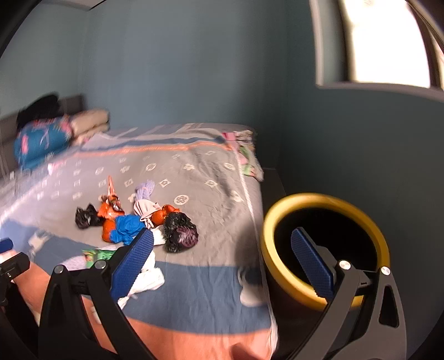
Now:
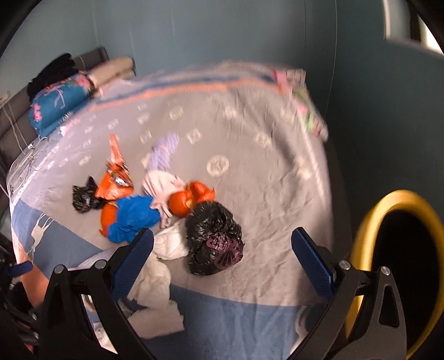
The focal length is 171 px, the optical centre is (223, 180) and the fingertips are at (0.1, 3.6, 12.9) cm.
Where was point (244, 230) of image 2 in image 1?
[198, 230]
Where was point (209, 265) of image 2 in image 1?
[178, 243]
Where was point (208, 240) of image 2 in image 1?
[177, 228]
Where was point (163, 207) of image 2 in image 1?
[148, 220]
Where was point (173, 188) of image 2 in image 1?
[154, 209]
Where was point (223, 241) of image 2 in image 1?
[186, 229]
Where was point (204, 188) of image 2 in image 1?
[174, 208]
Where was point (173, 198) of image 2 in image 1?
[154, 214]
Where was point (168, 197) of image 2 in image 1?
[151, 215]
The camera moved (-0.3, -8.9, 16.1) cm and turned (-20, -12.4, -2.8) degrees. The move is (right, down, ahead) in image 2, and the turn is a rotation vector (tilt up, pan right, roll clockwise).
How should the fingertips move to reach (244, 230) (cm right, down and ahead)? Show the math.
In image 1: (198, 230)
Lens distortion: small
Without the rotation = (198, 230) rotated by (20, 12.4, 2.8) degrees = (235, 168)
Parallax in y = 168 - 230 = -62 px
Pixels from centre = 168 - 180 = -12 px
Depth = (focal length * move down - pixels from centre * move ahead) / parallax = (171 * (-8.9) - (-12) * 16.1) / (-62) = (-1521.9 - (-193.2)) / (-62) = -1328.7 / (-62) = 21.4 cm
Right of the camera ~ 2.8 cm
Down from the camera ~ 6.6 cm
From the fingertips = (right, down, depth) - fingertips = (2.8, 6.6, 21.4) - (0.1, 3.6, 12.9) = (2.7, 3.0, 8.5) cm
Would closing now pinch that exact spot? no
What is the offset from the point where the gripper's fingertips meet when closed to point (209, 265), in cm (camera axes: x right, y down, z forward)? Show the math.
In image 1: (178, 243)
Lens distortion: small
Without the rotation = (178, 243) rotated by (20, 12.4, 2.8) degrees = (216, 178)
Parallax in y = 178 - 265 = -87 px
Pixels from centre = 178 - 180 = -2 px
Depth = (focal length * move down - pixels from centre * move ahead) / parallax = (171 * (-8.9) - (-2) * 16.1) / (-87) = (-1521.9 - (-32.2)) / (-87) = -1489.7 / (-87) = 17.1 cm
Right of the camera ~ -1.5 cm
Down from the camera ~ 9.4 cm
From the fingertips = (right, down, depth) - fingertips = (-1.5, 9.4, 17.1) - (0.1, 3.6, 12.9) = (-1.6, 5.8, 4.2) cm
Would closing now pinch that exact spot? no
